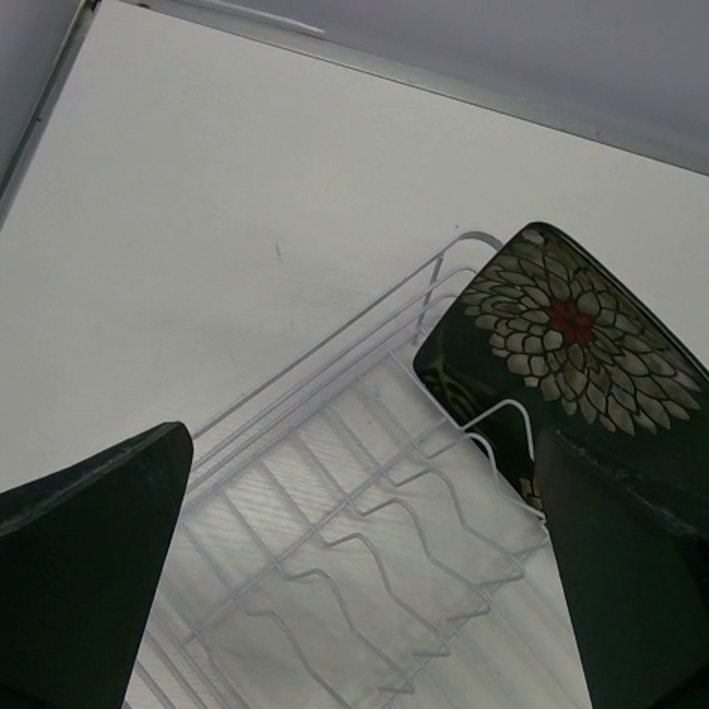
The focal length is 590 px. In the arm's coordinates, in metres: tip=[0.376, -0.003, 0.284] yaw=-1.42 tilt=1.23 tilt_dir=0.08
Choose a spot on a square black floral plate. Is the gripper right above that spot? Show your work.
Square black floral plate: pixel (546, 331)
Spot straight below the gripper: (294, 523)
Offset right in the picture ≈ 0.113 m
Offset up in the picture ≈ 0.087 m
Picture right, in the arm's axes = (cos(yaw), sin(yaw)) = (cos(-1.42), sin(-1.42)) = (0.150, -0.989)
Picture up, in the arm's axes = (-sin(yaw), cos(yaw)) = (0.989, 0.150)
Move = offset right × picture right + offset up × picture up = 0.113 × (0.150, -0.989) + 0.087 × (0.989, 0.150) = (0.103, -0.099) m
Target = tip + move = (0.376, -0.003) + (0.103, -0.099) = (0.479, -0.102) m
Length of the move = √(0.103² + (-0.099)²) = 0.143 m
Lined up (within 0.02 m)? 0.143 ≥ 0.02, so no
